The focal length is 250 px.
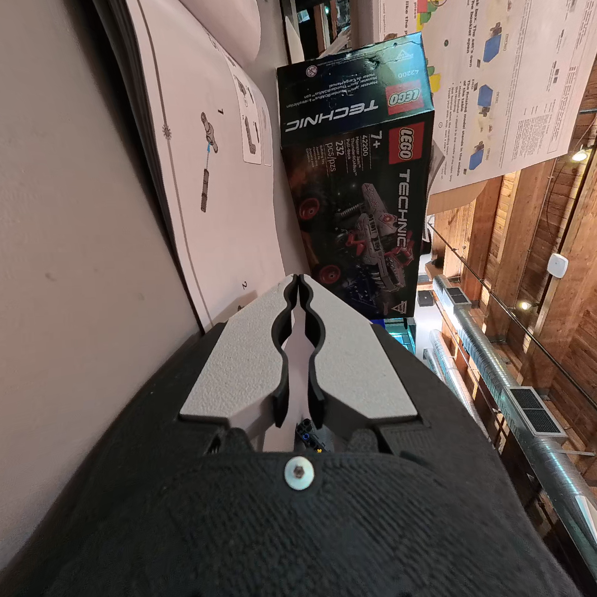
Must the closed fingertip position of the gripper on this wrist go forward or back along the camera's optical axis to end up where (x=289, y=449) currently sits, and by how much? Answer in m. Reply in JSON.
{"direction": "forward", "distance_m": 0.043}

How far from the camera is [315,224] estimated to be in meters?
0.299

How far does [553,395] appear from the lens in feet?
12.330

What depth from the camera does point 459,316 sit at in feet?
16.308

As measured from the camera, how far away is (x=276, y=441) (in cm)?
17.1

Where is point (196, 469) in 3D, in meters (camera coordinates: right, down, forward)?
(-0.020, 0.034, 0.050)

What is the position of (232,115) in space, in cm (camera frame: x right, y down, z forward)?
(-3.2, -8.9, 12.1)

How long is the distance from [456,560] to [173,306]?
9.3cm

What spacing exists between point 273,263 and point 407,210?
0.567ft

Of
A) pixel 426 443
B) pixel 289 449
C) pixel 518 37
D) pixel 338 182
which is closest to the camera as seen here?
pixel 426 443

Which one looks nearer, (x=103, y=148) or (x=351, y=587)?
(x=351, y=587)

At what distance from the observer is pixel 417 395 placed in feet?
0.225

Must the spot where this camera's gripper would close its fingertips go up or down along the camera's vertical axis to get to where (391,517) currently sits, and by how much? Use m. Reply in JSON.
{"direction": "down", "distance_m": 0.053}

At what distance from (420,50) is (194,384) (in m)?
0.326

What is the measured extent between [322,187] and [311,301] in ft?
0.664

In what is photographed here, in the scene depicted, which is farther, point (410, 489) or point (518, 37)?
point (518, 37)

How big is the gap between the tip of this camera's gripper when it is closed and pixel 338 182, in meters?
0.159

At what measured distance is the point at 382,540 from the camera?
4.1cm

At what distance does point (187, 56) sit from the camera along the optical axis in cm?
8.8

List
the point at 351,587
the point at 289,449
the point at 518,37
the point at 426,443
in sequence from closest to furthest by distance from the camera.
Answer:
the point at 351,587 < the point at 426,443 < the point at 289,449 < the point at 518,37

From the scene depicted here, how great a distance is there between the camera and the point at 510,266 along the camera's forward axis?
4209 millimetres

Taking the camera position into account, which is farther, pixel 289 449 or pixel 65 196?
pixel 289 449

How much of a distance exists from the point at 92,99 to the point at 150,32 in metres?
0.027

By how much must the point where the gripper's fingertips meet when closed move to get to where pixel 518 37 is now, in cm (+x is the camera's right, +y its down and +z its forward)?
(29.8, -34.0, 18.7)

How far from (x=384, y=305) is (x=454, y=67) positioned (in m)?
0.327

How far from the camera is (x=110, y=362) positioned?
6.5 centimetres

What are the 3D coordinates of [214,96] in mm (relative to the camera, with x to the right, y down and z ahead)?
(-35, -84, 105)
